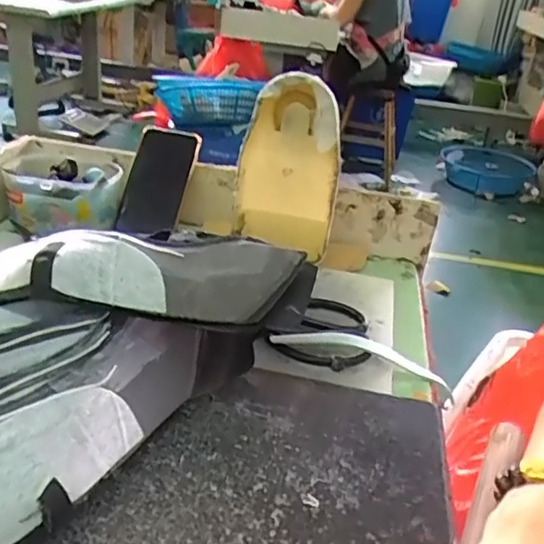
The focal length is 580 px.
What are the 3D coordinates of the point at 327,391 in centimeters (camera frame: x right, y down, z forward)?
(4.4, 9.6, 46.2)

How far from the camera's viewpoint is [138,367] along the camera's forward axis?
0.39m

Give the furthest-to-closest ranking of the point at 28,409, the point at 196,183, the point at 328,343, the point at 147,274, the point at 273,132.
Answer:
the point at 196,183, the point at 273,132, the point at 328,343, the point at 147,274, the point at 28,409

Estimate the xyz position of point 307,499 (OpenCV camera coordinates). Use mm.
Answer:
(23, 146, 371)

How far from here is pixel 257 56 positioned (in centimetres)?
221.9

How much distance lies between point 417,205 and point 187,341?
1.259ft

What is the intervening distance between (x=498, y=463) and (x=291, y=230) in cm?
35.5

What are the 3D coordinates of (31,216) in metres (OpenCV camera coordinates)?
(-0.279, -0.064, 0.670)

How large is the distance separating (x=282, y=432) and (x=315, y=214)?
27.1 centimetres

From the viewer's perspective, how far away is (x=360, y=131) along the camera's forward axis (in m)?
2.77

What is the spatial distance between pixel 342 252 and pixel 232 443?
0.38 m

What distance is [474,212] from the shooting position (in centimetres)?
279.8

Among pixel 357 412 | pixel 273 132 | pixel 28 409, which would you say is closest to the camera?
pixel 28 409

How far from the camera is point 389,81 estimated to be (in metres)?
2.52

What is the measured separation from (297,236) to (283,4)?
2.08 metres

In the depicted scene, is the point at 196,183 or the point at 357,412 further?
the point at 196,183

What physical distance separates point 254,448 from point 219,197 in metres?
0.40

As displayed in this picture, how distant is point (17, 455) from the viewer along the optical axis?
30.7cm

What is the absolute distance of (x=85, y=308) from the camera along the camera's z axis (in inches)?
14.79

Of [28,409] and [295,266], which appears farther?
[295,266]

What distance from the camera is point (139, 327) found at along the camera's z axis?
39.7 cm

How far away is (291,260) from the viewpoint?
1.337 feet

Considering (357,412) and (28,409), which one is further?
(357,412)
